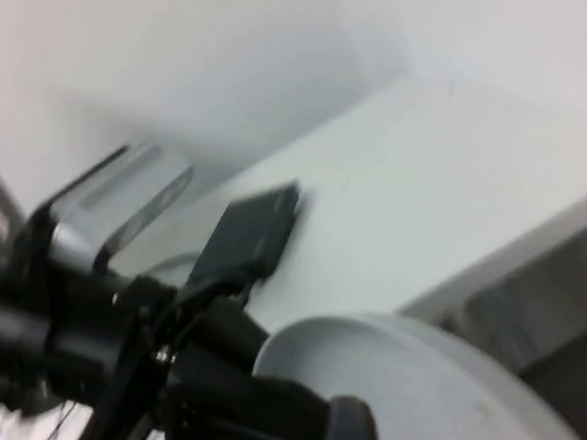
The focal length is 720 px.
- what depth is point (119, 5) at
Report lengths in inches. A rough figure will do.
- about 36in
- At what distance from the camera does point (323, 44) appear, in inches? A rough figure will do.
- about 39in
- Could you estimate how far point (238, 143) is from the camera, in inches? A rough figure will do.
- about 41in
